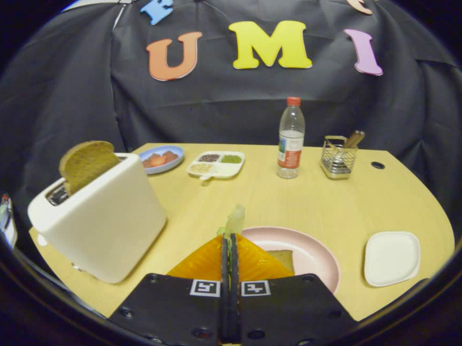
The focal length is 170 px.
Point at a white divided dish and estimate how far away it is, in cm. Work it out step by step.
Location: (216, 164)
Endpoints: (188, 165), (242, 165)
Apparent span = 242 − 188 = 54 px
Real span ≈ 16.8 cm
Depth = focal length × real span / apparent span = 170 × 16.8 / 54 = 52.9 cm
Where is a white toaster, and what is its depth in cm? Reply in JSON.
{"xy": [105, 220], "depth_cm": 15.8}
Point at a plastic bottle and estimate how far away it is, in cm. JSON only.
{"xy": [291, 138], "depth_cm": 39.3}
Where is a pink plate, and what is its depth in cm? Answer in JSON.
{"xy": [311, 254], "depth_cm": 19.4}
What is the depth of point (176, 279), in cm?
6.1
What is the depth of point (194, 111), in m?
0.78
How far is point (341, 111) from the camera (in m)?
0.66
